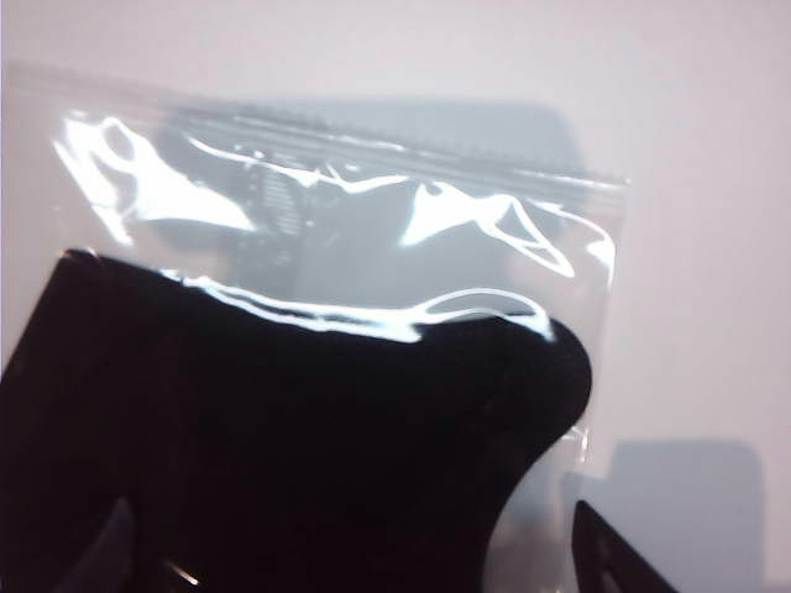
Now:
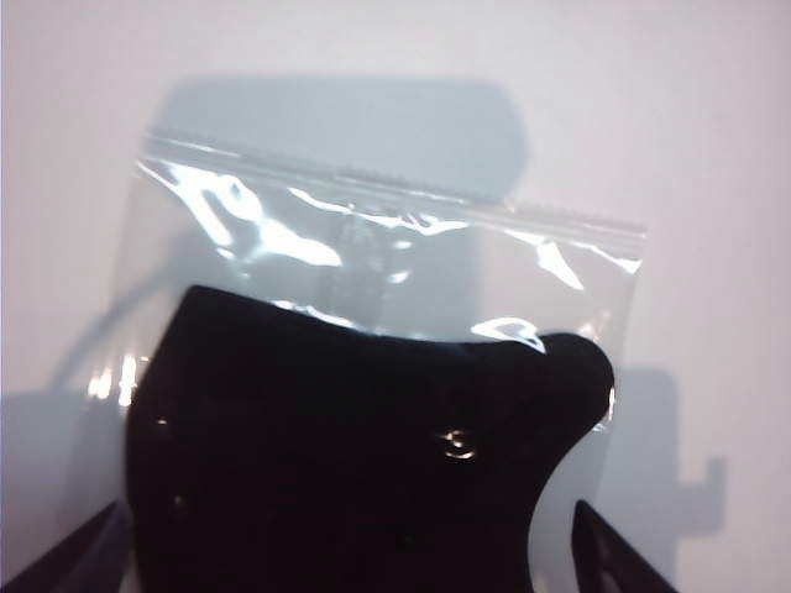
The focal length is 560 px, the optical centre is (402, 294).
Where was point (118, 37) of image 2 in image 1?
out of view
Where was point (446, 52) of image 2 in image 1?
out of view
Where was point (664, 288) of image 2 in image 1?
out of view
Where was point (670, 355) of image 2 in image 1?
out of view
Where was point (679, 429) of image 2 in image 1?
out of view
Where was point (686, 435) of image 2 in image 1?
out of view
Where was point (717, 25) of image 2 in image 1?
out of view
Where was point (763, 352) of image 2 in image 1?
out of view
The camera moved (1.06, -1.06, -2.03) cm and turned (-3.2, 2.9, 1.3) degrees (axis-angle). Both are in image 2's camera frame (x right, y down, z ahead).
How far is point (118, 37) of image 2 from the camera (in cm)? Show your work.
In image 1: out of view, so can't triangulate
Estimated depth: about 12.2 cm
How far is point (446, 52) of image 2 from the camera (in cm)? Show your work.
In image 1: out of view, so can't triangulate
Estimated depth: about 13.1 cm
